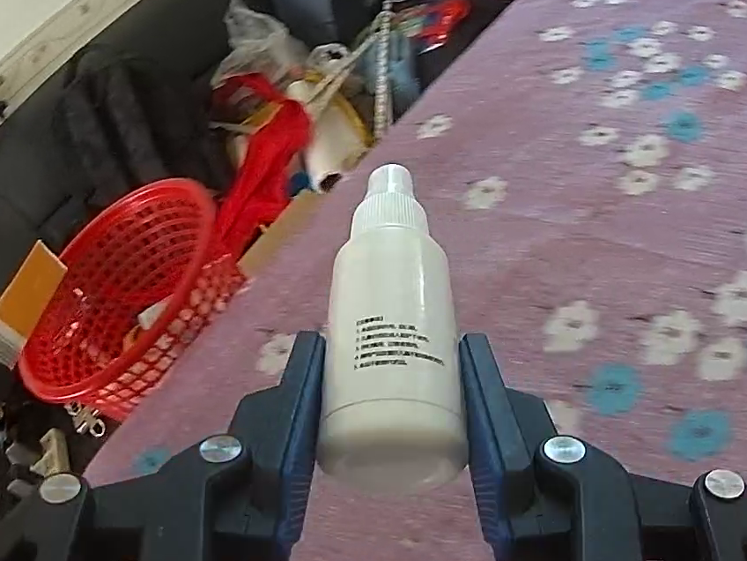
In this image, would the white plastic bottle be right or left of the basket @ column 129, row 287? right
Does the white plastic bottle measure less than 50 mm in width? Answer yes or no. Yes.
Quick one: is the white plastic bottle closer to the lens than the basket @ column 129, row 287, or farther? closer
